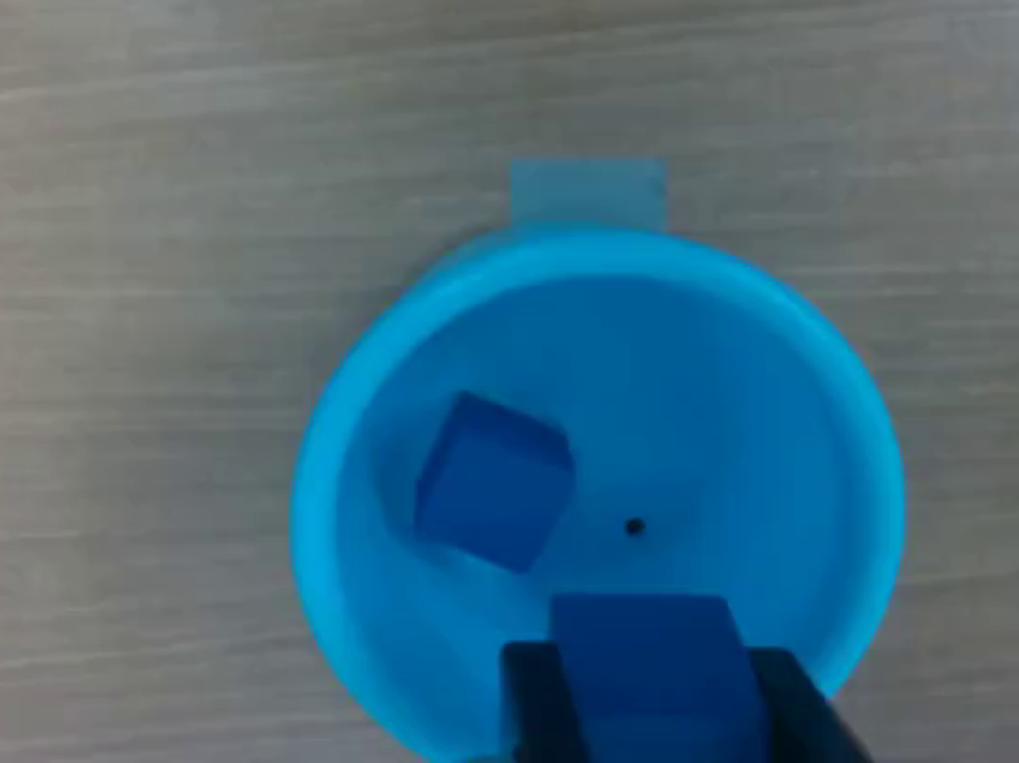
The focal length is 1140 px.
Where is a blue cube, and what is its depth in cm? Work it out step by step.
Position in the image: (493, 484)
Edge pixels: (430, 459), (563, 509)
Apparent span = sqrt((563 - 430)**2 + (509 - 459)**2) = 142 px
Actual span ~ 2.9 cm
Distance = focal length * actual span / apparent span = 1140 * 2.9 / 142 = 23.3 cm
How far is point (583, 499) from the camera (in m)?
0.26
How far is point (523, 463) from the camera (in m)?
0.23
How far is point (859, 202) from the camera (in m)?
0.25
